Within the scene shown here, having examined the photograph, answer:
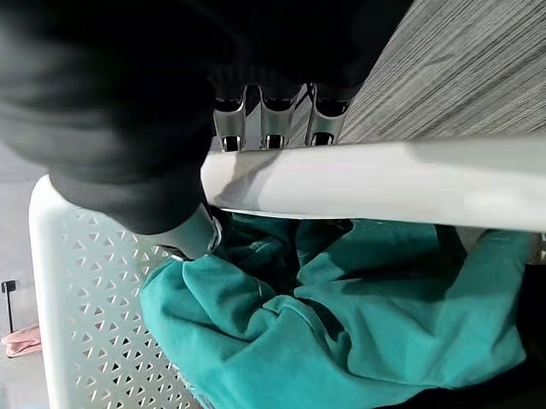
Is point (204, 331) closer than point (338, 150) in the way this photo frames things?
No

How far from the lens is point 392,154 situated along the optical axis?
0.252ft

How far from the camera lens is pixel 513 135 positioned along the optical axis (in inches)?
2.48

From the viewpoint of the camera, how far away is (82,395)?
0.18 m

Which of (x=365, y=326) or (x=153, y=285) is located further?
(x=153, y=285)

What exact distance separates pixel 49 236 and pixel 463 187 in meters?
0.18

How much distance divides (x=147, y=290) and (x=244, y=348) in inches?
2.91

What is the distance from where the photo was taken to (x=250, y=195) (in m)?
0.10

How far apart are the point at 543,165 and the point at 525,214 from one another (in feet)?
0.04

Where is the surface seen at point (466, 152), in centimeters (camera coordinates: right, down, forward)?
(5.1, -1.6, 6.7)

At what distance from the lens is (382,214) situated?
81 mm

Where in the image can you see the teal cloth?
(341,323)

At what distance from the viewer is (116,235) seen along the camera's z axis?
167mm

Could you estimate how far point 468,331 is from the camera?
10.0 centimetres

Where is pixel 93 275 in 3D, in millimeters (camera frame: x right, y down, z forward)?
(-102, 36, 167)

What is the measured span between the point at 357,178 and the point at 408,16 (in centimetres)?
83.7

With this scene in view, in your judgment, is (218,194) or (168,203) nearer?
(168,203)

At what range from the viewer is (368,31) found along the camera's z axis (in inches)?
2.63
